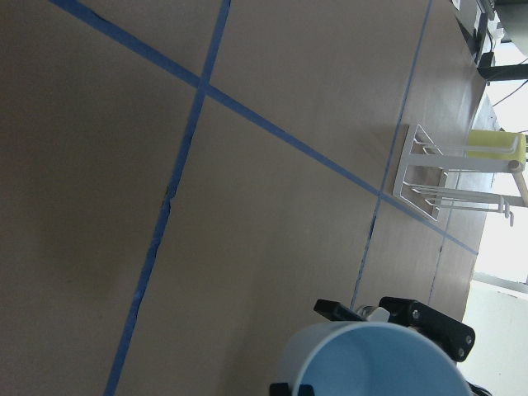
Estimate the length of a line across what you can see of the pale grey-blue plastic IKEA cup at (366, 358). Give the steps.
Physical size: about 9.6 cm
Edges: (281, 358), (449, 358)
Size in pixels = 449 - 281 = 168 px
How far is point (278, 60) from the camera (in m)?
0.396
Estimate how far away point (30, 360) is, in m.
0.259
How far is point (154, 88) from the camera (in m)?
0.298
